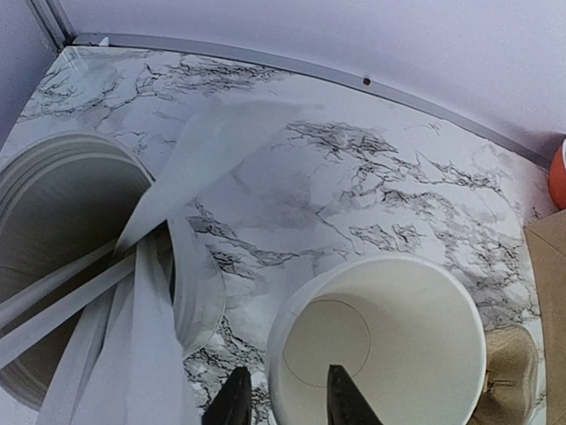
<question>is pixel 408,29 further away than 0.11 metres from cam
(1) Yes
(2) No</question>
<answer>1</answer>
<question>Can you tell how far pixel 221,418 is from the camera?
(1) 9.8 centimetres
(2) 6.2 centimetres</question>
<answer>2</answer>
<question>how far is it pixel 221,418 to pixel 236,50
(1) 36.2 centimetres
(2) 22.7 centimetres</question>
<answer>1</answer>
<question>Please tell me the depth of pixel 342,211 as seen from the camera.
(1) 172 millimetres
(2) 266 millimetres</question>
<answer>2</answer>
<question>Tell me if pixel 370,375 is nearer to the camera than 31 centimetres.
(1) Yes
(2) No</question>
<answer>1</answer>
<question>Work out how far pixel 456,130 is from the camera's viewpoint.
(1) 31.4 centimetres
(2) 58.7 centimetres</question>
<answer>1</answer>
